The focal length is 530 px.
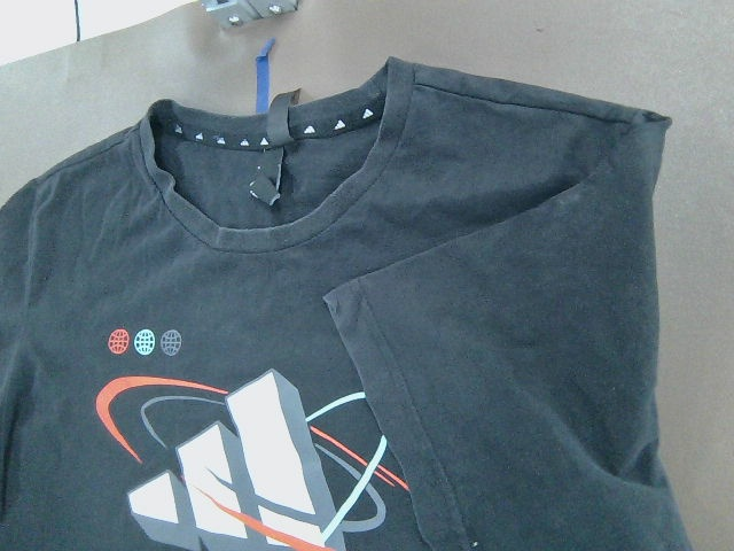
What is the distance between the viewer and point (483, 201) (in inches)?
11.67

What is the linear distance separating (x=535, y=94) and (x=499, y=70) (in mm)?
29

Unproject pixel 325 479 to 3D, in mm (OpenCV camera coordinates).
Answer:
(-25, 118, 306)

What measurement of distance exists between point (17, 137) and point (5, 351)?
0.19m

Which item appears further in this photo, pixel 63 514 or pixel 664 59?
pixel 63 514

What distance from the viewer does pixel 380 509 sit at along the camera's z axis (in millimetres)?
292

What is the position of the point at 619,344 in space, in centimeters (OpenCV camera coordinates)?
(11.7, 3.3, 24.7)

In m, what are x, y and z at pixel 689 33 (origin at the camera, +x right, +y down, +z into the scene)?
(0.169, -0.126, 0.277)

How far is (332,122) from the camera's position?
33.6cm

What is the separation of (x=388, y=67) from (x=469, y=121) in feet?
0.20

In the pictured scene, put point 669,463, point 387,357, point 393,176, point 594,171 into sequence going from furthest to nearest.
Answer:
1. point 393,176
2. point 387,357
3. point 594,171
4. point 669,463

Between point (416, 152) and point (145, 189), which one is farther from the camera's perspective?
point (145, 189)

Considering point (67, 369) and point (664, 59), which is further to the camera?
point (67, 369)

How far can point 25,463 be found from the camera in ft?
1.26

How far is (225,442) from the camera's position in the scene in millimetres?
333

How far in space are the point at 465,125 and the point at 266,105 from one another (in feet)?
0.47

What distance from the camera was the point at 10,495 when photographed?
0.39 m

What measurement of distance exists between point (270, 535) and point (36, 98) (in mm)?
412

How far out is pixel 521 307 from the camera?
279 mm

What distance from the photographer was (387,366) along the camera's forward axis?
0.30 m

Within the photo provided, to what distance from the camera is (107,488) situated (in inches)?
14.01

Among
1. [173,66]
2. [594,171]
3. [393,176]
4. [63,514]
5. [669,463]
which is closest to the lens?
[669,463]

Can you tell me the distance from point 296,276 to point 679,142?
8.83 inches
